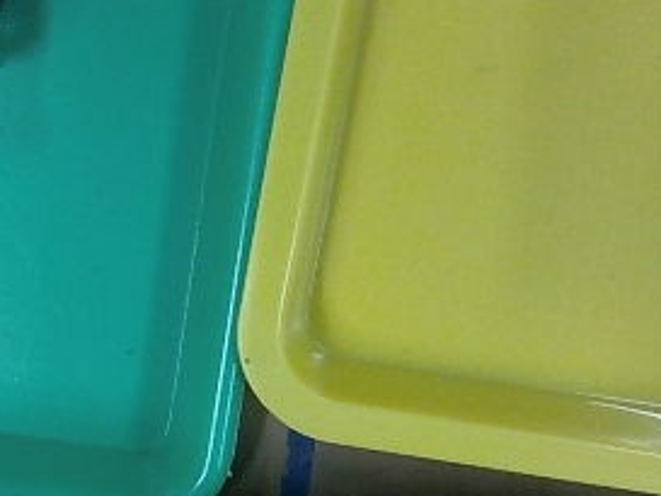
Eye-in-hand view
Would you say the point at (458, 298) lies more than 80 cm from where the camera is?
No.
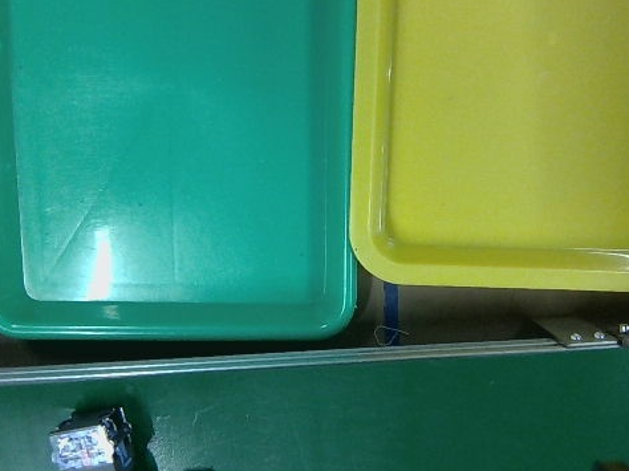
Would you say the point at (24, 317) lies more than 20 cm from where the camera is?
Yes.
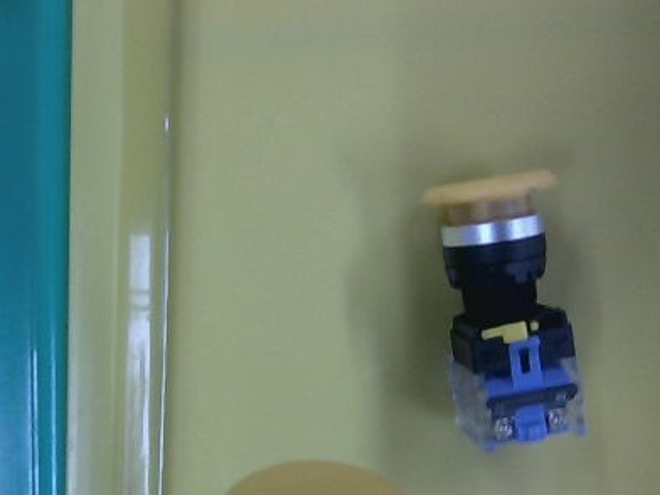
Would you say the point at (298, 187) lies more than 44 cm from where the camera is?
No.
